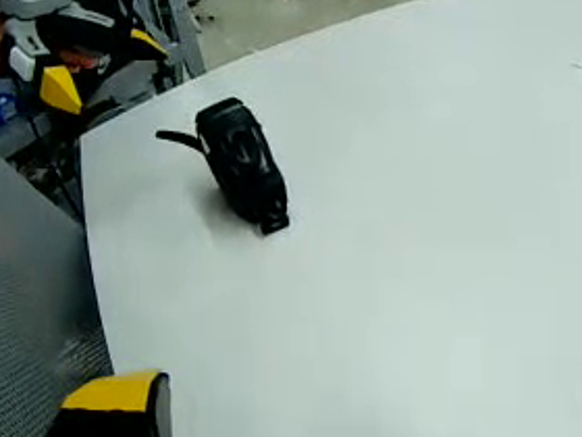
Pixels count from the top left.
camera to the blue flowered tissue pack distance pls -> not in the image
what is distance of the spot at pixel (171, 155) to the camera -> about 49.2 centimeters
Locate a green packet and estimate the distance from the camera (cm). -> green packet not found
